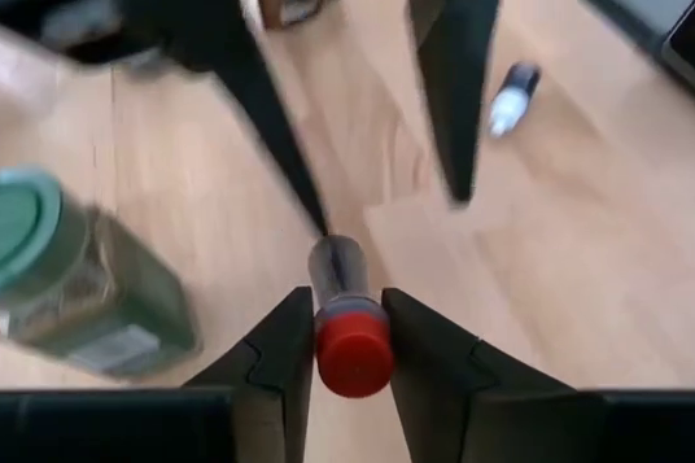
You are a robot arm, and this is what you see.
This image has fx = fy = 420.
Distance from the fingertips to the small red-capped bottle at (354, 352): 1.0 inches.
